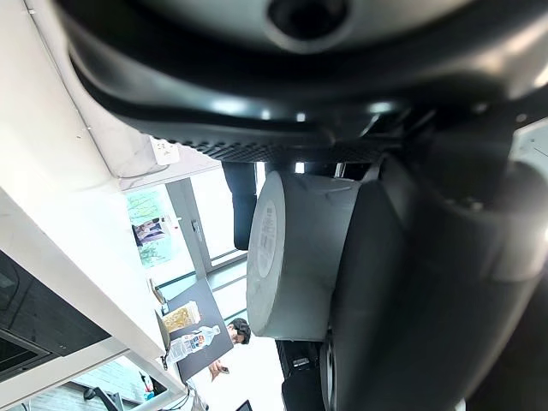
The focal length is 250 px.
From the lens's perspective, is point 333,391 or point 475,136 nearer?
point 475,136

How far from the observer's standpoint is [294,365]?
0.515 ft

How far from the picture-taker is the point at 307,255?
0.079 m

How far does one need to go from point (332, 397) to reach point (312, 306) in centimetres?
2.8

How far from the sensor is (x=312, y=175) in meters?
0.094

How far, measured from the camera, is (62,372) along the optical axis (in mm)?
530

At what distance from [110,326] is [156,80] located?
0.505m

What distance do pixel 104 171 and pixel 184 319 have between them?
22.90 inches

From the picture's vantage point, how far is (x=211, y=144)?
0.210ft

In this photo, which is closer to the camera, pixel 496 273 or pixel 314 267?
pixel 496 273

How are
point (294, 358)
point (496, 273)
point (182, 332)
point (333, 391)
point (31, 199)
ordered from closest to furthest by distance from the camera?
point (496, 273)
point (333, 391)
point (294, 358)
point (31, 199)
point (182, 332)

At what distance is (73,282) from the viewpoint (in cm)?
32.5

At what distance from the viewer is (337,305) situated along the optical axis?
0.068 m

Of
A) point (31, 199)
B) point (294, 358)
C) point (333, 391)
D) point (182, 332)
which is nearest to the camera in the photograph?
point (333, 391)

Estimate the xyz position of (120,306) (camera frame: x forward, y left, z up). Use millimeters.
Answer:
(411, 264, -141)

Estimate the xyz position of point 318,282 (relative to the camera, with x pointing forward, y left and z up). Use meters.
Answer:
(0.079, -0.010, -0.020)

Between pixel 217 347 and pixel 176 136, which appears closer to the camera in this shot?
pixel 176 136

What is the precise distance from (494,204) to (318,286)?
0.051m

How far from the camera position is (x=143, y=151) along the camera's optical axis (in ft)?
2.753

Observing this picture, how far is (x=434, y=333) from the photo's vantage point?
0.157 feet

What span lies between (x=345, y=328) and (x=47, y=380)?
742 millimetres

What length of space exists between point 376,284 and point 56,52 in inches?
32.89

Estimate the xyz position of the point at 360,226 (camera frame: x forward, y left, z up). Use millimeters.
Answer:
(58, -17, -2)
